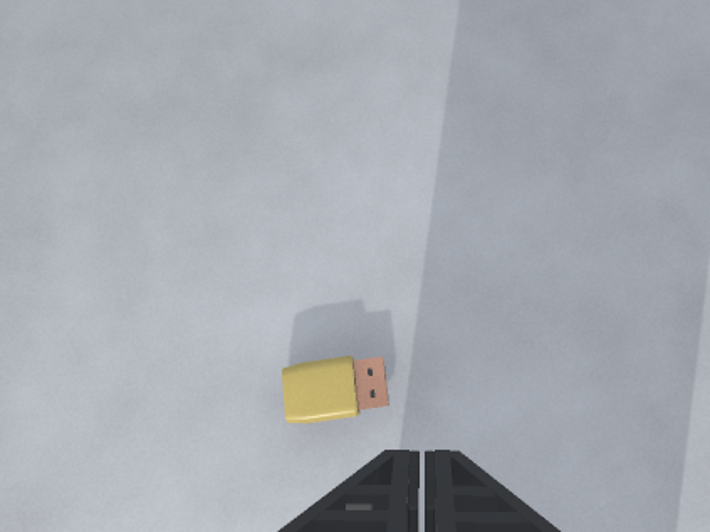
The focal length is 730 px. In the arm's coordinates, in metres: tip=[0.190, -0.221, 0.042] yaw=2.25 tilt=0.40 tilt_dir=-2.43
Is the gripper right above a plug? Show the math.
Plug: pixel (333, 388)
Spot straight below the gripper: (425, 436)
Gap right in the image ≈ -0.027 m
Gap up in the image ≈ 0.013 m
Image right, in the arm's axes = (cos(yaw), sin(yaw)) = (cos(2.25), sin(2.25)) = (-0.628, 0.778)
Image up, in the arm's axes = (-sin(yaw), cos(yaw)) = (-0.778, -0.628)
Move = gap right × image right + gap up × image up = -0.027 × (-0.628, 0.778) + 0.013 × (-0.778, -0.628) = (0.007, -0.029) m
New position = tip + move = (0.190, -0.221) + (0.007, -0.029) = (0.197, -0.250) m
Distance to move = √(0.007² + (-0.029)²) = 0.030 m
Lined up (within 0.02 m)? 0.030 ≥ 0.02, so no
